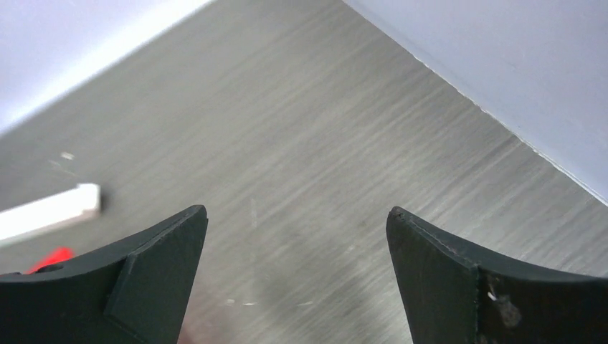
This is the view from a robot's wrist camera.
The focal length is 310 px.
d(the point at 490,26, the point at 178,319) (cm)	31.2
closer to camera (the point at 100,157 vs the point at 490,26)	point at 490,26
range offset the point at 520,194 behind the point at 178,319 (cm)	14.0
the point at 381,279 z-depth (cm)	25.2
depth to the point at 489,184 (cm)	26.6
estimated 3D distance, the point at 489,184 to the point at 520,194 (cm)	2.4
